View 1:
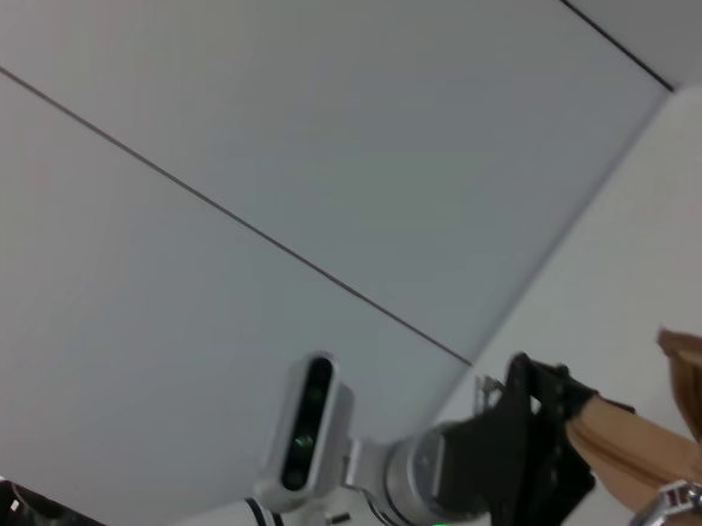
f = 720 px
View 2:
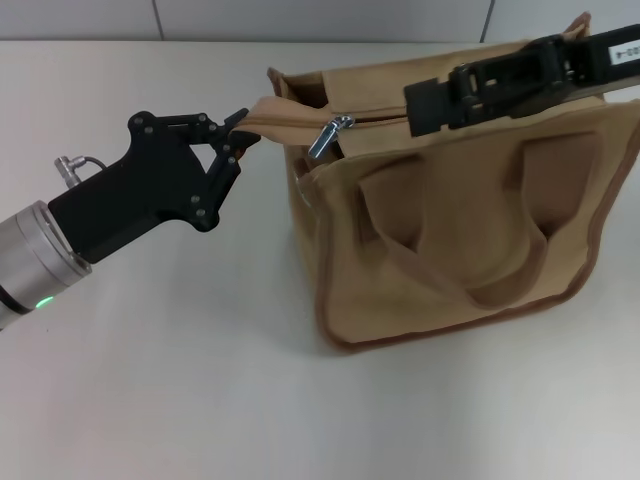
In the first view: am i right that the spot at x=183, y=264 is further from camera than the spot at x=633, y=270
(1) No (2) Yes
2
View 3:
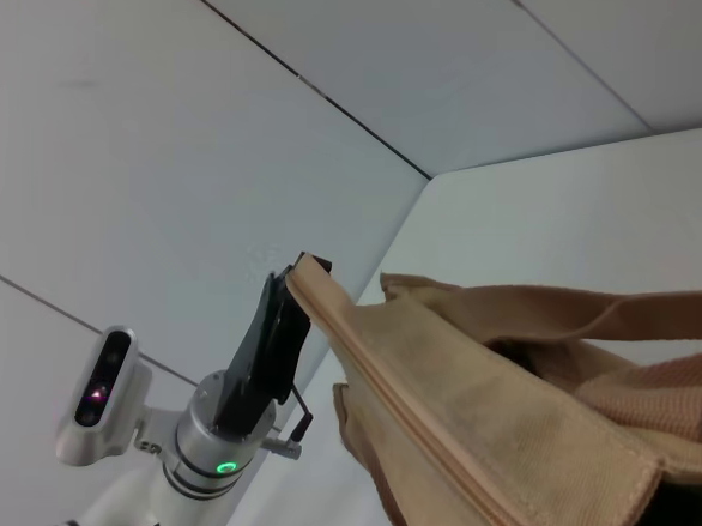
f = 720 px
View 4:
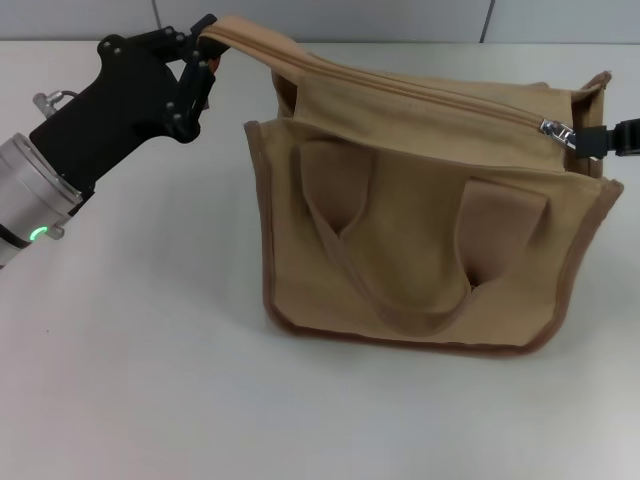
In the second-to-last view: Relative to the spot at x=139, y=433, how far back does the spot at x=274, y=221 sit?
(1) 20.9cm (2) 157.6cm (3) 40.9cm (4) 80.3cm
3
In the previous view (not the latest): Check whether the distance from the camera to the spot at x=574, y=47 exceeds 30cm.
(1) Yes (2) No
1
